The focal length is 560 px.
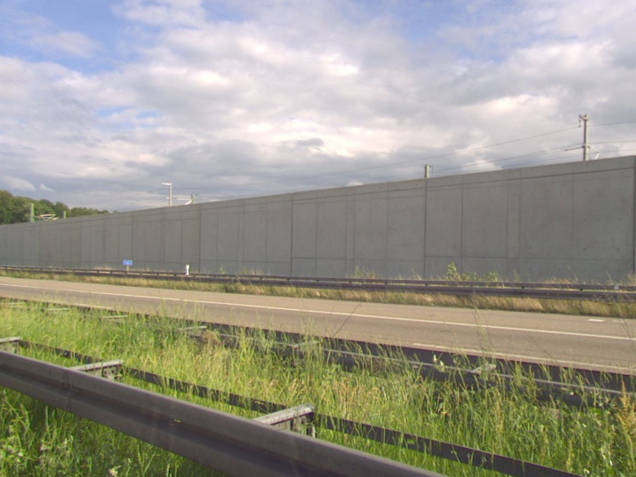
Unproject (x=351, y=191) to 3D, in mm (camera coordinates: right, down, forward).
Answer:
(1945, -2599, 32058)

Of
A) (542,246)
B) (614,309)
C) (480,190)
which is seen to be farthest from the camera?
(480,190)

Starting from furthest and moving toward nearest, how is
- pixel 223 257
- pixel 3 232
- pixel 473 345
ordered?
1. pixel 3 232
2. pixel 223 257
3. pixel 473 345

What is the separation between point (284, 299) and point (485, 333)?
45.3ft

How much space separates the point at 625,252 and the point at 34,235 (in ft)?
199

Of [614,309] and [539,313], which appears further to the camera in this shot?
[539,313]

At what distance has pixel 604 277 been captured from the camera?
73.3 feet

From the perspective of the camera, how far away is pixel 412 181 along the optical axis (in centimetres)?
2925

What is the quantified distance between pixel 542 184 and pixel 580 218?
7.44 feet

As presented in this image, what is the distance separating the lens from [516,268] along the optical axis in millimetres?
25027

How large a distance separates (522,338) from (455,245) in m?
16.2

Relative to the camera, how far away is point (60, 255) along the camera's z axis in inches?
2335

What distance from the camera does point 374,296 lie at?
2311 centimetres

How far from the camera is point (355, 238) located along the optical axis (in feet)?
105

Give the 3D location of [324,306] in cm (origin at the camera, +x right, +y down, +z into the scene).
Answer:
(25, 244, 2074)

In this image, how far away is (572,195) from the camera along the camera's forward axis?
2336 centimetres

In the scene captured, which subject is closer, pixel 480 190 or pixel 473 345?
pixel 473 345

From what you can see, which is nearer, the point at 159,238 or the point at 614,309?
the point at 614,309

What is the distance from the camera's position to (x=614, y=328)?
1316cm

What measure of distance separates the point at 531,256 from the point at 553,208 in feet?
7.48

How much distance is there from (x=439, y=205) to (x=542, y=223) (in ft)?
17.8

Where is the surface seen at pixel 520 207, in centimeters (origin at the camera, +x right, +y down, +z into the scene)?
(926, -138, 2502)

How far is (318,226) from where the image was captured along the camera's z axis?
33.9 metres
